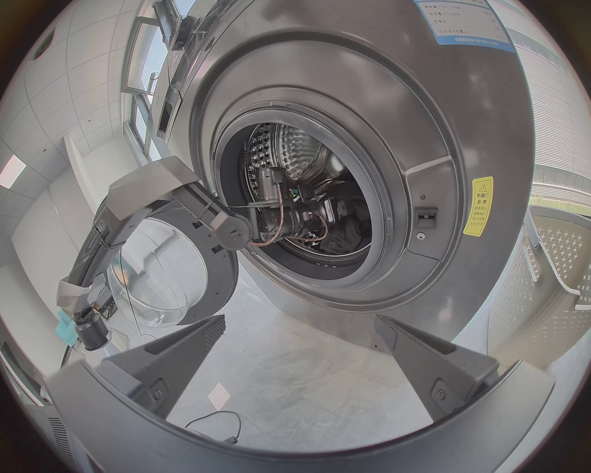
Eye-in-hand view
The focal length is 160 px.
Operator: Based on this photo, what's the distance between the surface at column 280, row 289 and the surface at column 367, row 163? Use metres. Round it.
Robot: about 0.41 metres
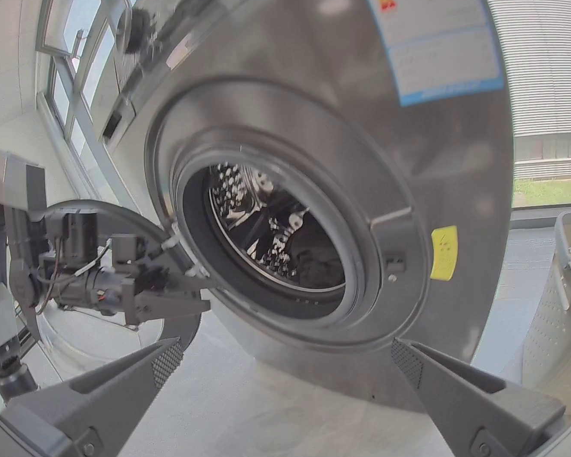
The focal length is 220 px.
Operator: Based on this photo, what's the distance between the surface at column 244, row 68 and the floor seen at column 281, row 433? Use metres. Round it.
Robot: about 0.72 metres
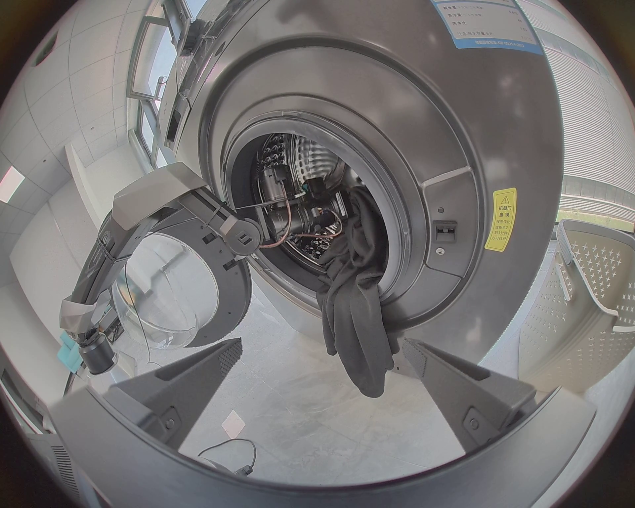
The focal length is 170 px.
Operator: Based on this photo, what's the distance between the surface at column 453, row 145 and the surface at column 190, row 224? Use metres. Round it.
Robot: about 0.42 metres
